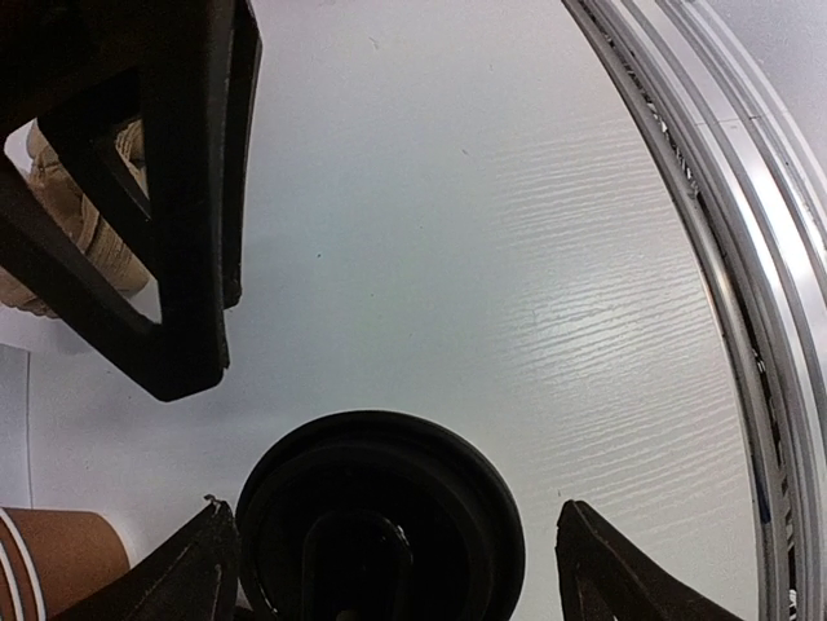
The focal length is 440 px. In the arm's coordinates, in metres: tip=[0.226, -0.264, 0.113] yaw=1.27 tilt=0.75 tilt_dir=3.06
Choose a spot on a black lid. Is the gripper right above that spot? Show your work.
Black lid: pixel (381, 516)
Spot straight below the gripper: (407, 522)
Gap right in the image ≈ -0.007 m
Gap up in the image ≈ 0.001 m
Image right, in the arm's axes = (cos(yaw), sin(yaw)) = (cos(1.27), sin(1.27)) = (0.296, 0.955)
Image up, in the arm's axes = (-sin(yaw), cos(yaw)) = (-0.955, 0.296)
Move = gap right * image right + gap up * image up = -0.007 * (0.296, 0.955) + 0.001 * (-0.955, 0.296) = (-0.003, -0.006) m
Goal = tip + move = (0.226, -0.264) + (-0.003, -0.006) = (0.223, -0.270) m
Distance to move = sqrt((-0.003)^2 + (-0.006)^2) = 0.007 m
Lined up (within 0.02 m)? 0.007 < 0.02, so yes
